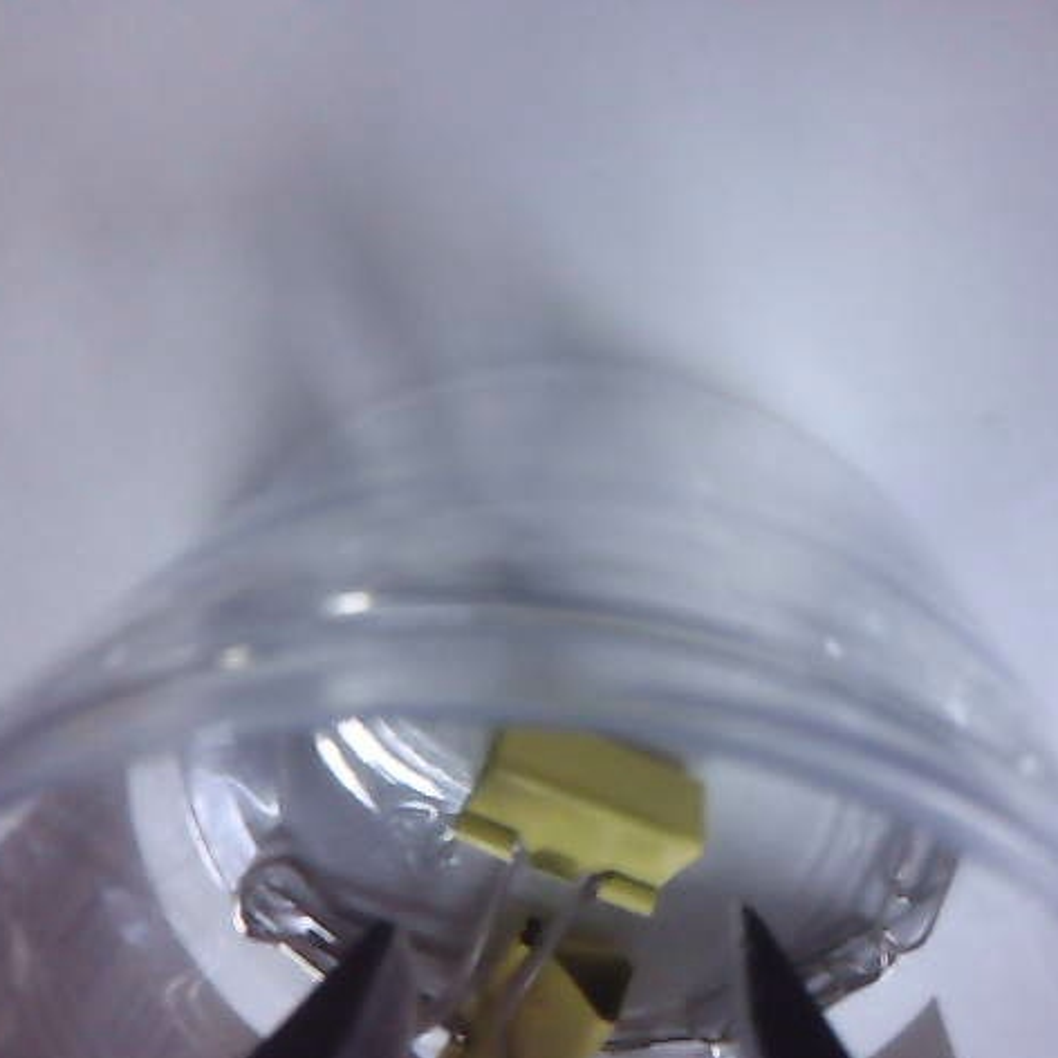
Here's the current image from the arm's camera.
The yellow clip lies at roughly 11 cm from the camera.
